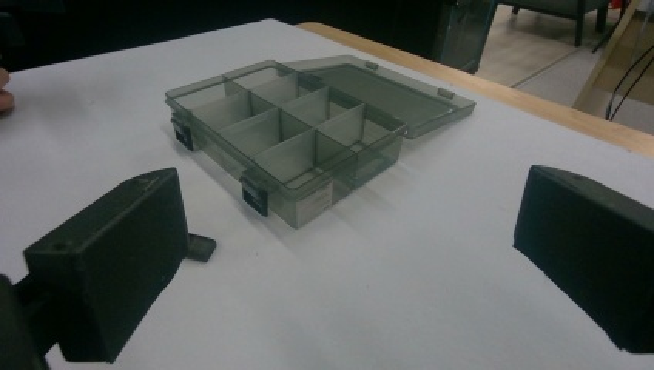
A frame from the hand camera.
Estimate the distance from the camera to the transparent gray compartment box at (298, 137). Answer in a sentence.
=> Seen from the camera, the transparent gray compartment box at (298, 137) lies at a depth of 10.6 in.
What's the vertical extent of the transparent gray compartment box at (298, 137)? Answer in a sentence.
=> In this pose, the height of the transparent gray compartment box at (298, 137) is 1.6 in.
